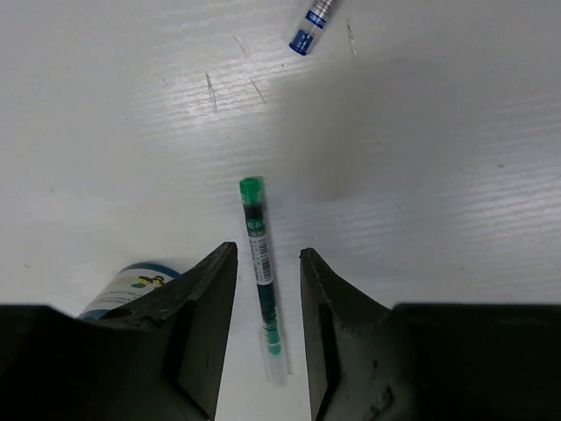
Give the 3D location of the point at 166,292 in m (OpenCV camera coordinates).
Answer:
(-0.030, 0.021, 0.090)

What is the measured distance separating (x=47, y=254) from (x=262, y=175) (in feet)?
0.492

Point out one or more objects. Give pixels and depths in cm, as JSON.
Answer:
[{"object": "roll", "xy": [132, 285], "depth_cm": 18.6}, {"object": "green pen", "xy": [254, 230], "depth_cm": 17.5}]

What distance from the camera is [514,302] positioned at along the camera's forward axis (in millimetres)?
180

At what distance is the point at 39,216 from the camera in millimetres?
200

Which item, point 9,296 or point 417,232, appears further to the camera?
point 9,296

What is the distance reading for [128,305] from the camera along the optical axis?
0.081 metres

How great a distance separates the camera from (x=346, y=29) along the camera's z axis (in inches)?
5.40

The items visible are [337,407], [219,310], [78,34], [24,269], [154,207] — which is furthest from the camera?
[24,269]

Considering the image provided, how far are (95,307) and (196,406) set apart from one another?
116 millimetres

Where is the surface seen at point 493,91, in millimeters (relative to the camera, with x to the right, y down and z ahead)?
(87, -50, 139)

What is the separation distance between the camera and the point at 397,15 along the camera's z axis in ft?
0.435

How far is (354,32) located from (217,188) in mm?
94

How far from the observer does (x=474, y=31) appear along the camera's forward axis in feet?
0.430

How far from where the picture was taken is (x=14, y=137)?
0.180 meters

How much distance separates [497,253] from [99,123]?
0.683 ft

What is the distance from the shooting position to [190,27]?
14.5 cm

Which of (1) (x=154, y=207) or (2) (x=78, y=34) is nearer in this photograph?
(2) (x=78, y=34)
